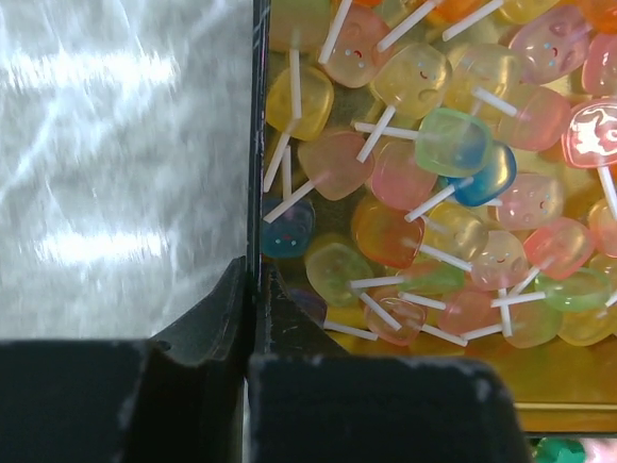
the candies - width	27 millimetres.
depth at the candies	143 millimetres.
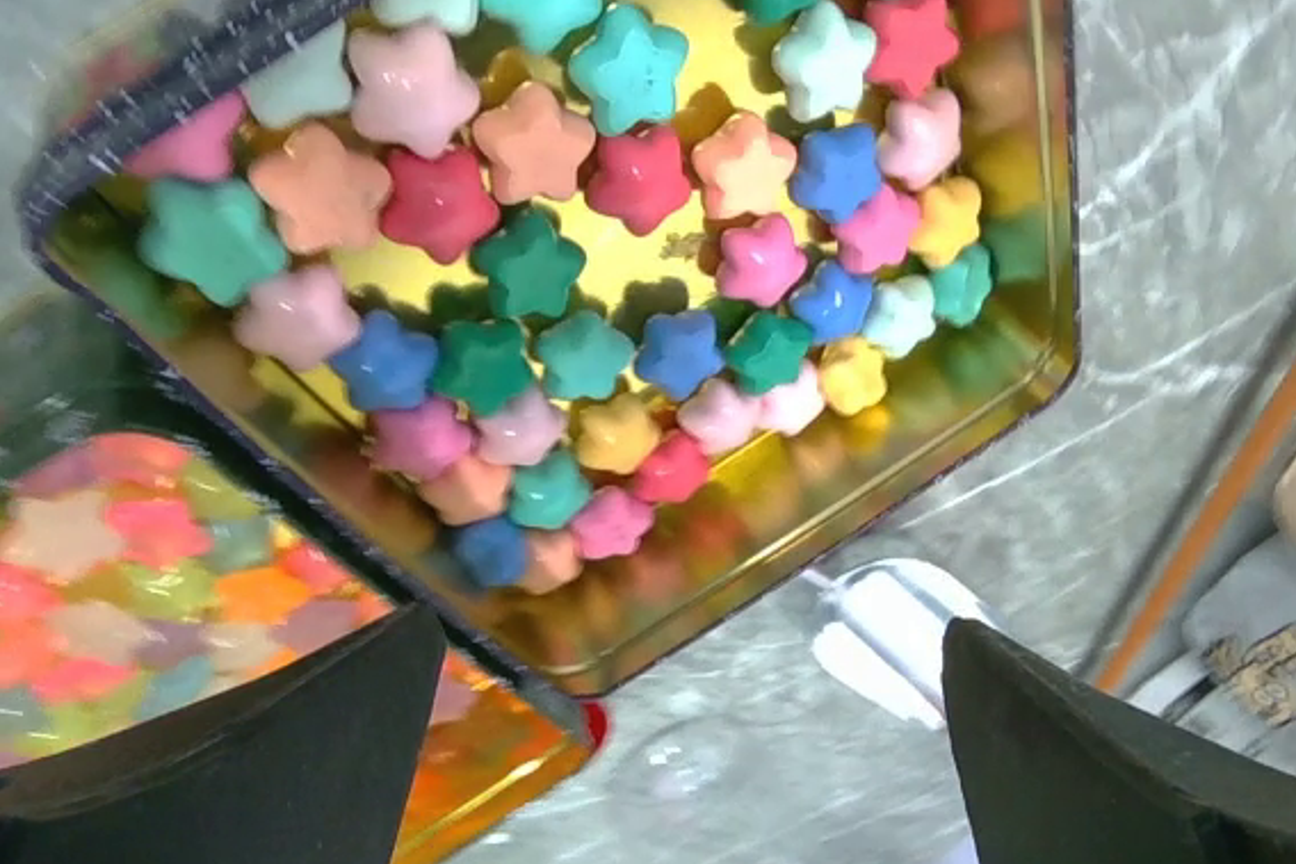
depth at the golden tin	237 millimetres.
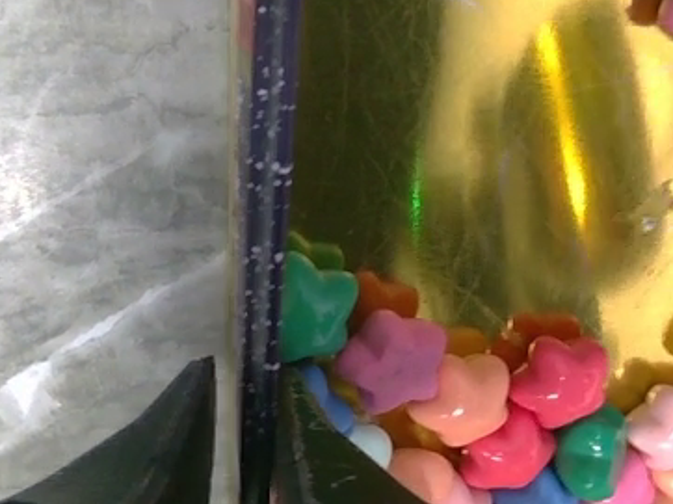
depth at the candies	166 millimetres.
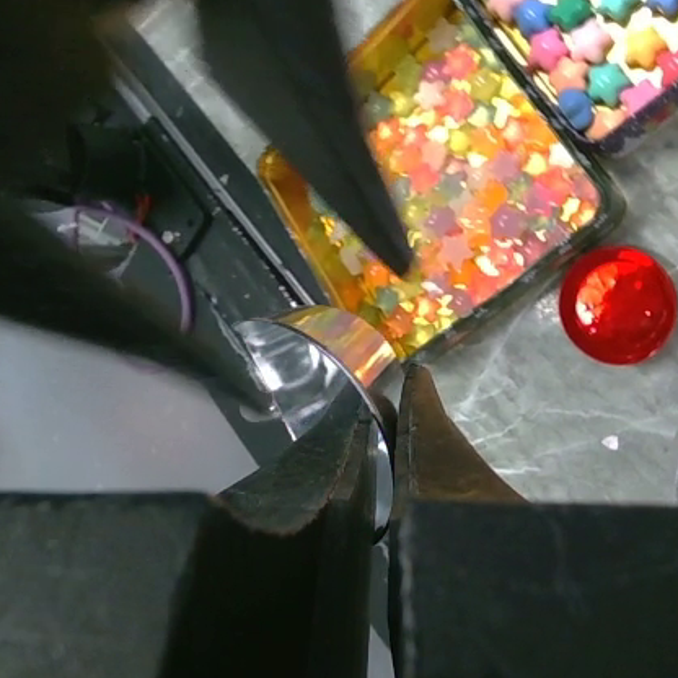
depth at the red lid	355 millimetres.
